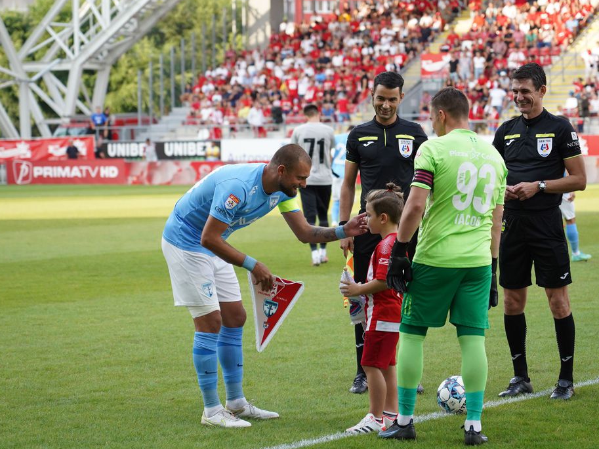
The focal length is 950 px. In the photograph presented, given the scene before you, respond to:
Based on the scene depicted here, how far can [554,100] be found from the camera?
3611 centimetres

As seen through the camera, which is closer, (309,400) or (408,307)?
(408,307)

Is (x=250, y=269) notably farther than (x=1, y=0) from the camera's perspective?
No

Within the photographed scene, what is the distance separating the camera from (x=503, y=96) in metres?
35.1

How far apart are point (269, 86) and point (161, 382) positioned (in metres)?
38.9

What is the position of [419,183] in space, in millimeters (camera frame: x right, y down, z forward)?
(692, -238, 5455)

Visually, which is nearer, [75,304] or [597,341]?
[597,341]

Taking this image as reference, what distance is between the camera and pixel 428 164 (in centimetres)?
545

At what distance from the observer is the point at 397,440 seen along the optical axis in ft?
18.5

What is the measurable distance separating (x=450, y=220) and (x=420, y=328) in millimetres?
668

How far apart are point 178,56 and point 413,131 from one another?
6752 centimetres

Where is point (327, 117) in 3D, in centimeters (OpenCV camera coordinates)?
(114, -443, 3899)

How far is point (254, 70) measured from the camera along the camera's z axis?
155ft

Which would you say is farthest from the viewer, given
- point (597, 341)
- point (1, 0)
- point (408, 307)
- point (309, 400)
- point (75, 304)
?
point (1, 0)

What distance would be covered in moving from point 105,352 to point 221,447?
3171 millimetres

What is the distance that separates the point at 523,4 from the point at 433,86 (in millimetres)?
6411

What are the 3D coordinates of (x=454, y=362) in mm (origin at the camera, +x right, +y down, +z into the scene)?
(1293, 1151, 7853)

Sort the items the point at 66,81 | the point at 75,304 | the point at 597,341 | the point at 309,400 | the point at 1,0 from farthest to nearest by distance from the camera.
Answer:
the point at 1,0 → the point at 66,81 → the point at 75,304 → the point at 597,341 → the point at 309,400

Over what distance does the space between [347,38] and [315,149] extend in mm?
33398

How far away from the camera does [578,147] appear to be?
6.81 meters

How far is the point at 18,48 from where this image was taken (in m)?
68.6

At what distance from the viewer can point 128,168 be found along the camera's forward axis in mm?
38052

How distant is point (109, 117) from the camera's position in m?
46.6
